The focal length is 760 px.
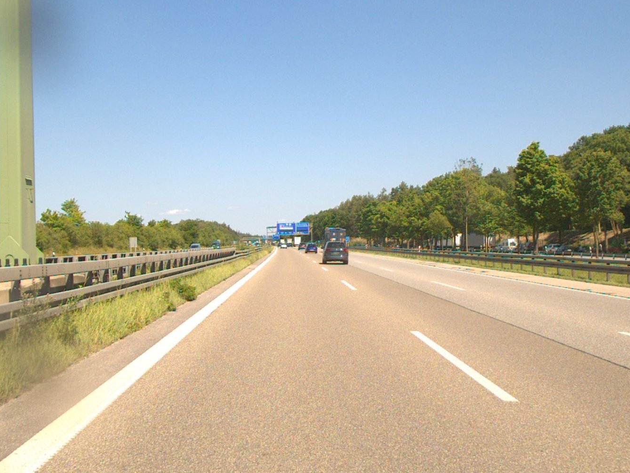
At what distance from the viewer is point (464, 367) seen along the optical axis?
30.4 feet

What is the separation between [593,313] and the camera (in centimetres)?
1631

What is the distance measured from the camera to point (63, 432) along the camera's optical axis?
594 centimetres

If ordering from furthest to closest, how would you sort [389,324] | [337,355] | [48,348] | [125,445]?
[389,324] → [337,355] → [48,348] → [125,445]

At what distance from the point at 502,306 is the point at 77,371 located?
1176cm

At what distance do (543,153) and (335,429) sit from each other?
228ft

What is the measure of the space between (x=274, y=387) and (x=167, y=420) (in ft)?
5.74

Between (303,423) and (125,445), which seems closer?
(125,445)

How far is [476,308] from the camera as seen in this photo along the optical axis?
684 inches

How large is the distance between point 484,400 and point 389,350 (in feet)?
11.2

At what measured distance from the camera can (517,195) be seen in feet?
238

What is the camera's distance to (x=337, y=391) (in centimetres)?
772

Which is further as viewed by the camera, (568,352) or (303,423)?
(568,352)

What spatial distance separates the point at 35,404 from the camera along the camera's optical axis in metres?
6.96

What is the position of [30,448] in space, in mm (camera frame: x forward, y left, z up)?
(5415, 2022, -1438)

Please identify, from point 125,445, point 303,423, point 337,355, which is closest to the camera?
point 125,445

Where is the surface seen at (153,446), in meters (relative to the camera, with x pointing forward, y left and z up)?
(5.63, 1.19, -1.48)

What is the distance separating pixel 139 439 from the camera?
18.7ft

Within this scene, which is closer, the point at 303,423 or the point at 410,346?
the point at 303,423

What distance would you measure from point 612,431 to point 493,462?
146 centimetres

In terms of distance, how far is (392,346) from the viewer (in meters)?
11.1

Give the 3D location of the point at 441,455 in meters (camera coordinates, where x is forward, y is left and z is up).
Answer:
(5.42, -0.90, -1.48)

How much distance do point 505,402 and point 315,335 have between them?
532cm
